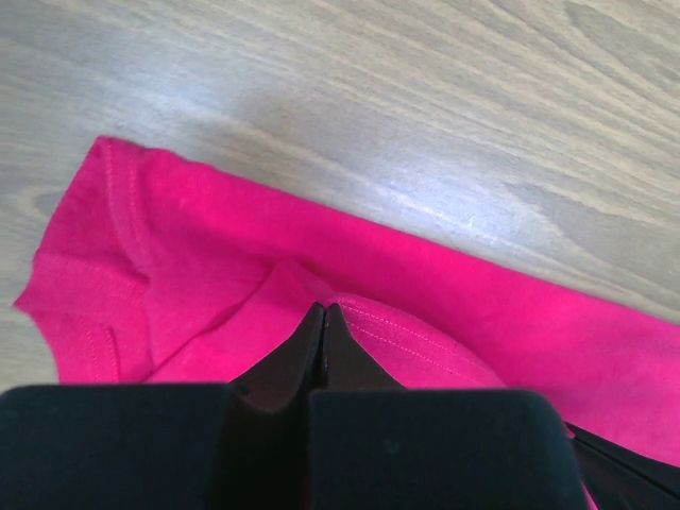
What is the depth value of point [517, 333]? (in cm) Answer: Around 25.6 cm
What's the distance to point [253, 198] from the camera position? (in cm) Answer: Around 19.6 cm
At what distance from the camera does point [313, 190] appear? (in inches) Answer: Around 8.1 in
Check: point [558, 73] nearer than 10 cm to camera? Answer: No
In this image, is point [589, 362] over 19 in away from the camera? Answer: No
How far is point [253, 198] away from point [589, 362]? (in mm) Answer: Around 242 mm
